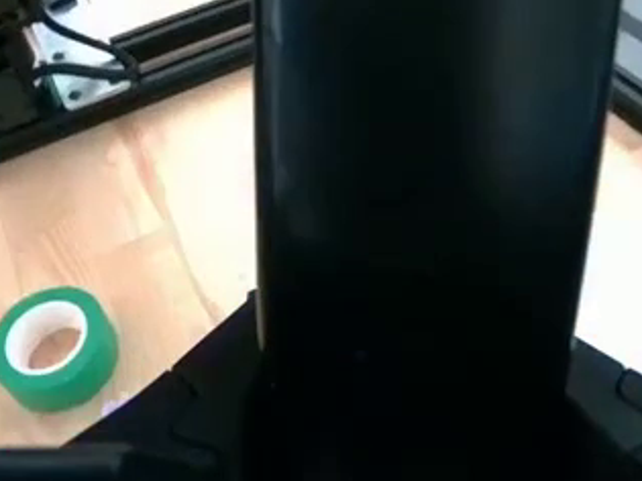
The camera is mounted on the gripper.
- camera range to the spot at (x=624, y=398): 0.069 m
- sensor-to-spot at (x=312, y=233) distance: 0.070 m
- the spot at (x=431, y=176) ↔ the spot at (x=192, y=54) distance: 0.466 m
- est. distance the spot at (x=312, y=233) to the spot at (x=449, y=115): 0.019 m
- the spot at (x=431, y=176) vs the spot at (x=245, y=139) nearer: the spot at (x=431, y=176)
